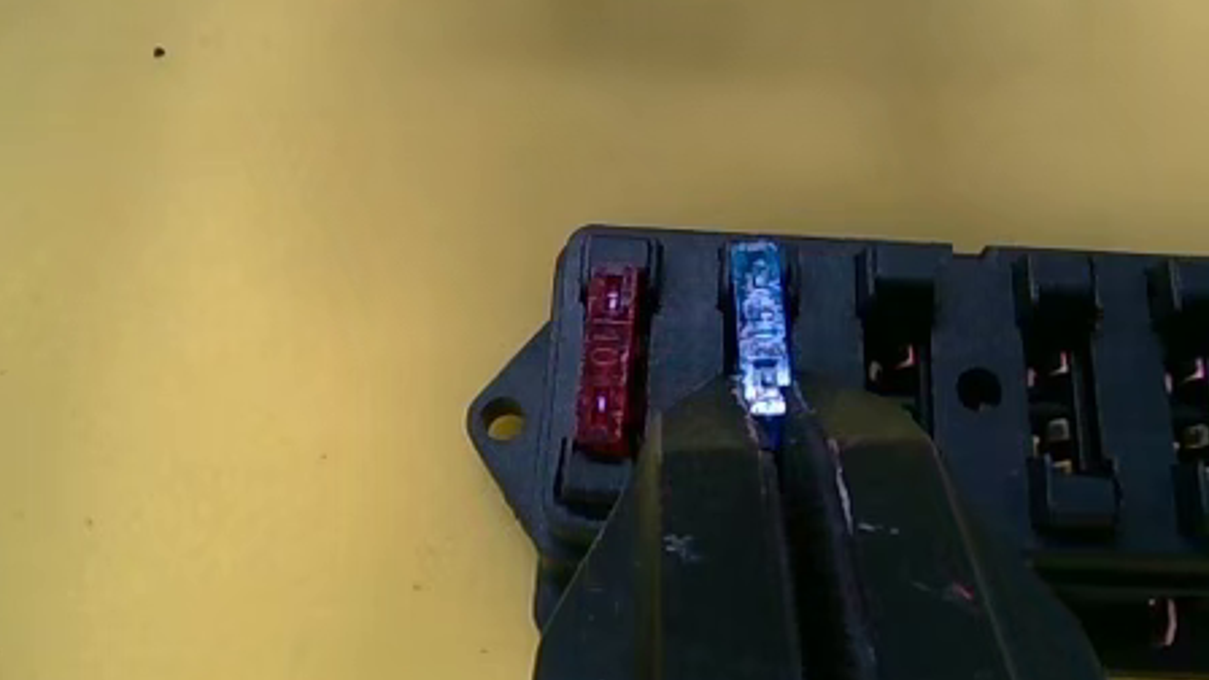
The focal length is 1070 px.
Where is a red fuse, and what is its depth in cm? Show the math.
Pixel: (611, 360)
Edges: (604, 460), (620, 269)
Size in the image = sqrt((620 - 604)**2 + (460 - 269)**2) = 192 px
True size ~ 2.0 cm
Distance from the camera = focal length * true size / size in the image = 1070 * 2.0 / 192 = 11.1 cm
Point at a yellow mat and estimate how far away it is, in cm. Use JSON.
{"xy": [133, 481], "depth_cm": 12.4}
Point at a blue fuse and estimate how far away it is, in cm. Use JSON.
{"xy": [754, 333], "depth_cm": 10.9}
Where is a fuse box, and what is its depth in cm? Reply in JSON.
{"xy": [997, 441], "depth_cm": 11.3}
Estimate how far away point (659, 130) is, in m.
0.149
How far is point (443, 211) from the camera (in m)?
0.141
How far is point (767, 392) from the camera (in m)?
0.102
